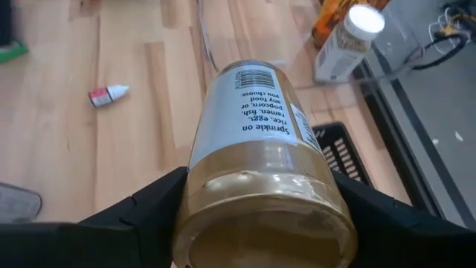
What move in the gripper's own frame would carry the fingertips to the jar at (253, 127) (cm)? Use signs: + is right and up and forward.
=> -0.5, +2.9, -1.8
